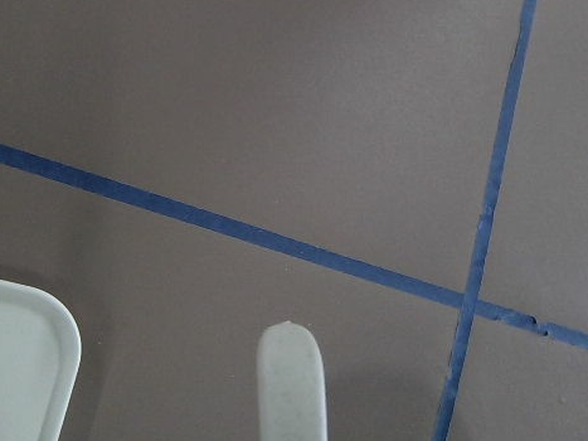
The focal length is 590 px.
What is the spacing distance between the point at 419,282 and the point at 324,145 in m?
0.10

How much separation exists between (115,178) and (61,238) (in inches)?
1.70

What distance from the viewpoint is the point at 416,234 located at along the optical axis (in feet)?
1.20

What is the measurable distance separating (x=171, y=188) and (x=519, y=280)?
0.23 metres

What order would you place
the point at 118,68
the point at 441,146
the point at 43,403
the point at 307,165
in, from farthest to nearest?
1. the point at 441,146
2. the point at 307,165
3. the point at 118,68
4. the point at 43,403

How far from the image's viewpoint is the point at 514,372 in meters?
0.38

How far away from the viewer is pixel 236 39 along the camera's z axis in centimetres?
34.2

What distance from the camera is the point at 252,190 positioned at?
1.106 feet

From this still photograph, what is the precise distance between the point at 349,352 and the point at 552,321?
0.465ft

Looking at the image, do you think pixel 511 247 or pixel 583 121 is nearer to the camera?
pixel 511 247

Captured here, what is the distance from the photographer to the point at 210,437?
0.32 metres

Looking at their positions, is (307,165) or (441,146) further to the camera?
(441,146)

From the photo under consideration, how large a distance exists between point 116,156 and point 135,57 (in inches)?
2.28

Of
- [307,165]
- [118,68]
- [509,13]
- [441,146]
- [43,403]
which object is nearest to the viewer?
[43,403]

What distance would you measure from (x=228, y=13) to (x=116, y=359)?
0.679 feet

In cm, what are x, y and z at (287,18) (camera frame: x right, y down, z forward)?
(-0.4, -12.2, 35.4)

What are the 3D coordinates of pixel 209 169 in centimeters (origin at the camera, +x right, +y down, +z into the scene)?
(-4.8, -2.9, 33.0)

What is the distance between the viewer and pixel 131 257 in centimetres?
31.3

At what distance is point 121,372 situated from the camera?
30.6 cm

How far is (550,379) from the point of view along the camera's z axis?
38.6cm

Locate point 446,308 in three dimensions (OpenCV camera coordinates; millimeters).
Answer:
(93, 54, 368)

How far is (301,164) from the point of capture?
0.35 metres

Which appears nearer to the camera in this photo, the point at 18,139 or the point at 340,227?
the point at 18,139
